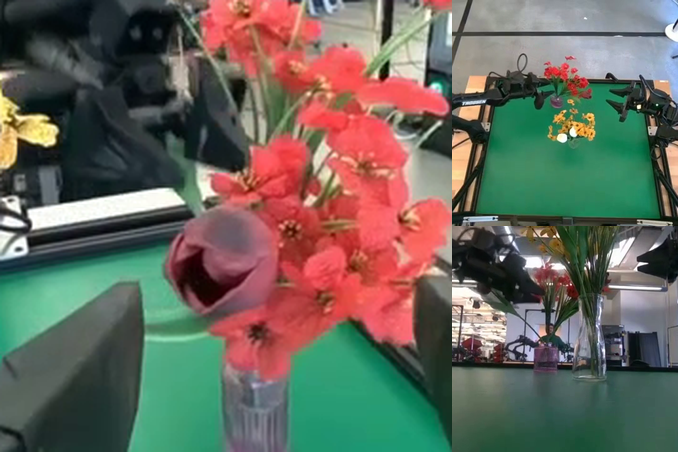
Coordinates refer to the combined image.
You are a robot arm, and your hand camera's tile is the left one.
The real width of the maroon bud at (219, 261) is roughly 3.6 centimetres.
